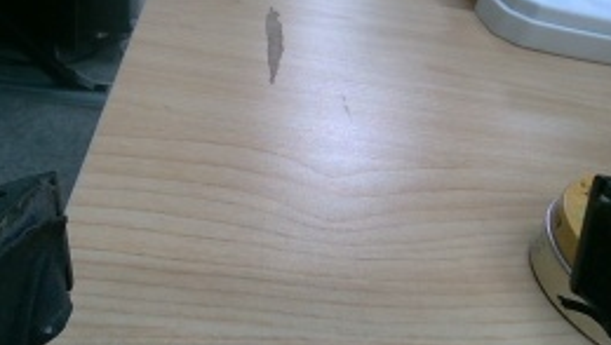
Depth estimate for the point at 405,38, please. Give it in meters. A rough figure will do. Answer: 0.32 m
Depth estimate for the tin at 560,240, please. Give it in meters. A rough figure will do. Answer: 0.18 m
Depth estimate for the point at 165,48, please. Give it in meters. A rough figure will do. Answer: 0.25 m
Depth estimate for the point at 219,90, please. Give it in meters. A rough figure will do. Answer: 0.23 m
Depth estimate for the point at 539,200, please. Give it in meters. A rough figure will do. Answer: 0.22 m
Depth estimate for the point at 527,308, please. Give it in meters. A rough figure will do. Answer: 0.17 m
